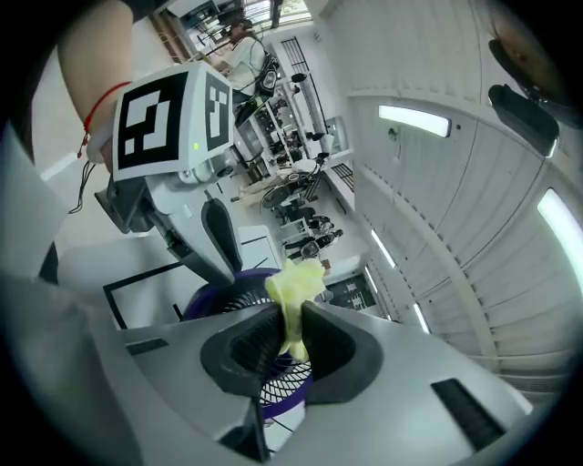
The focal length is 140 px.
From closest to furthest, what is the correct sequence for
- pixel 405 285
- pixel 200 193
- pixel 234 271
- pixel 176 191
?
pixel 176 191, pixel 200 193, pixel 234 271, pixel 405 285

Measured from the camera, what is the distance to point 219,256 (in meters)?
0.123

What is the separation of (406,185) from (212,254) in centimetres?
304.6

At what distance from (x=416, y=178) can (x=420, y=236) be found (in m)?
1.094

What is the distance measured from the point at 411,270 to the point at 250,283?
153.63 inches

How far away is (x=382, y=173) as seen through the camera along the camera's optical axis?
8.818 ft

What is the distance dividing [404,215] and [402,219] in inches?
17.67

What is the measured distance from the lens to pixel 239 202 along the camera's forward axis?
216.5cm

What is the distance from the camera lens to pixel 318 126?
93.54 inches

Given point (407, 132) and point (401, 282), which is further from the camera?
point (401, 282)

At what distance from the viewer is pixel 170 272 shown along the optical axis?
156 mm

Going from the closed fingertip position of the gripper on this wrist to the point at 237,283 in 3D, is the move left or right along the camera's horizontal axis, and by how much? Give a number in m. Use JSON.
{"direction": "left", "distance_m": 0.063}

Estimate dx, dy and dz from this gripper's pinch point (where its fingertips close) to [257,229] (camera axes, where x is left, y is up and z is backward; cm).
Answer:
(13.0, 7.2, -38.5)

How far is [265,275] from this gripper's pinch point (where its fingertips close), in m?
0.062

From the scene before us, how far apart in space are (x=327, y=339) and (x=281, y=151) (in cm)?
315.8

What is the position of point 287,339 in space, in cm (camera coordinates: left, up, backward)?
(0.6, -8.7, -9.9)

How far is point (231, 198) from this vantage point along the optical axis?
1.936 meters

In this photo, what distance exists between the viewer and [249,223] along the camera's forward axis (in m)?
2.312

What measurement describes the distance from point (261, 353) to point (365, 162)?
4.153 metres

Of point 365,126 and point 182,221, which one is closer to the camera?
point 182,221

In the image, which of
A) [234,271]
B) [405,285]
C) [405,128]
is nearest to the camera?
[234,271]

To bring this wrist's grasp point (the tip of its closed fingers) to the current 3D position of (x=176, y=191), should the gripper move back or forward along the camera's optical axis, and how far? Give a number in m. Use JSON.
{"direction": "back", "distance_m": 0.029}

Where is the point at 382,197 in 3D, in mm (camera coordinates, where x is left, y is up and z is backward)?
(-2195, 937, -3069)

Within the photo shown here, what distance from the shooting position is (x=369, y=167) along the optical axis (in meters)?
3.104

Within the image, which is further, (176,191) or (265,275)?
(265,275)

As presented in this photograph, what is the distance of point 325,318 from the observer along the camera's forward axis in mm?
78

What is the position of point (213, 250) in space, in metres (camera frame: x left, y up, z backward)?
(0.075, -0.014, -0.115)
